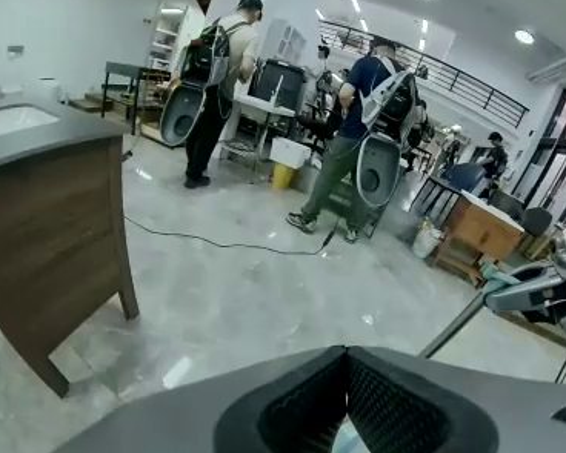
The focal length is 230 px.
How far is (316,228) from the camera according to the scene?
1.948 m

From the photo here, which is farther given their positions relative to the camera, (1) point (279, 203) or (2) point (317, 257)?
(1) point (279, 203)

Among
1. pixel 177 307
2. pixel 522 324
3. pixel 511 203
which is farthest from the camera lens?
pixel 511 203

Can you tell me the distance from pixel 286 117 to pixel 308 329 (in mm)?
2126

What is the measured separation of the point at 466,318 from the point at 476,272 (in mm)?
2298

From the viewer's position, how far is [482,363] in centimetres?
95.8

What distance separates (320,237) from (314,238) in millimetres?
65

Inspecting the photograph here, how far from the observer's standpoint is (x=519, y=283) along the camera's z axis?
0.190m

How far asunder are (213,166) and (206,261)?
1.489 meters

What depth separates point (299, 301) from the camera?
1.196m

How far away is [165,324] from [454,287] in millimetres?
2116

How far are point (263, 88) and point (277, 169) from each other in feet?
3.529

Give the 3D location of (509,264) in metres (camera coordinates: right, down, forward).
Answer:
(2.563, 0.445, 1.848)

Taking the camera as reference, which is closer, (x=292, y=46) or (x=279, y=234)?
(x=279, y=234)

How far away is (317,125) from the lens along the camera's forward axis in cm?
258.6

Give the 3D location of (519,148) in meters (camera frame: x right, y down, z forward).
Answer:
(5.971, -2.181, 3.932)

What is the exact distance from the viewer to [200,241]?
142.0 cm

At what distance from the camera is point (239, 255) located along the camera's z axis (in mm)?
1399

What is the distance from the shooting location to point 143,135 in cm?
274.2

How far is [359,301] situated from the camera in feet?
4.220

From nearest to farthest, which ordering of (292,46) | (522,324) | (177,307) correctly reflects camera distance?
(177,307)
(522,324)
(292,46)

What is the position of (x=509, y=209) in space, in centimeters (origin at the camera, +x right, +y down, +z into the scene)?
(255.2, -22.0, 186.2)

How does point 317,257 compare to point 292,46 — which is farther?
point 292,46
